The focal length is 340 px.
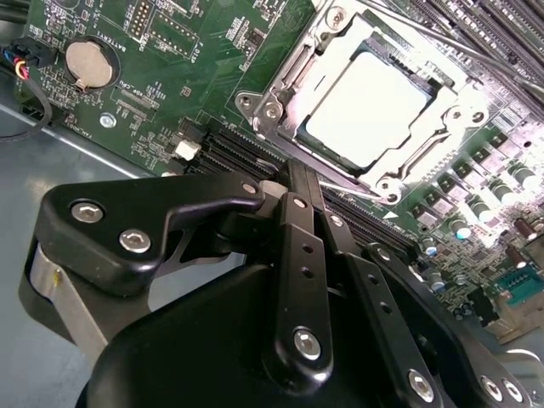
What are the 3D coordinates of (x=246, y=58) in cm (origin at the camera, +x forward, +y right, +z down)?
(14.7, -1.1, -6.3)

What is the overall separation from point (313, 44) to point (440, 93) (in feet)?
0.194

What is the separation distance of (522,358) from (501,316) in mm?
24

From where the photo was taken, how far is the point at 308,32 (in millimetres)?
135

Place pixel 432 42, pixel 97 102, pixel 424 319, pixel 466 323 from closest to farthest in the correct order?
pixel 424 319
pixel 432 42
pixel 97 102
pixel 466 323

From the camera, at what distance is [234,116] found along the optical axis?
0.163m

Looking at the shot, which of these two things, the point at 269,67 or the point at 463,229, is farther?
the point at 463,229

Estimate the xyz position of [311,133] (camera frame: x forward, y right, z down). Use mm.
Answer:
(156, 19, -32)

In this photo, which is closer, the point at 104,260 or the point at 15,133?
the point at 104,260

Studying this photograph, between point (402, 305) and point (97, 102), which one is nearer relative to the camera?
point (402, 305)

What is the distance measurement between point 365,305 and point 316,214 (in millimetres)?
47

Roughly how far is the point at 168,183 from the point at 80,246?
1.31 inches

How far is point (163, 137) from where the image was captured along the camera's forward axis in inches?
6.73

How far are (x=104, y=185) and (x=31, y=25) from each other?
114 millimetres

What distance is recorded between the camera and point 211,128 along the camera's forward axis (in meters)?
0.160

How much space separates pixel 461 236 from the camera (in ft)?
0.616

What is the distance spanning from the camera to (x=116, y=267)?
6.6 centimetres

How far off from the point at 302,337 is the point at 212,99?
12.5 centimetres

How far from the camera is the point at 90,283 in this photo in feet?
0.229

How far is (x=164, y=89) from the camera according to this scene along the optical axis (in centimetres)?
15.7

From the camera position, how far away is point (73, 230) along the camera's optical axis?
67mm

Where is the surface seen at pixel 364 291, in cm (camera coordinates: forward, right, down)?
(8.5, 2.4, 2.3)

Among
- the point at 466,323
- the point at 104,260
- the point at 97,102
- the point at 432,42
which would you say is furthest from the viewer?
the point at 466,323
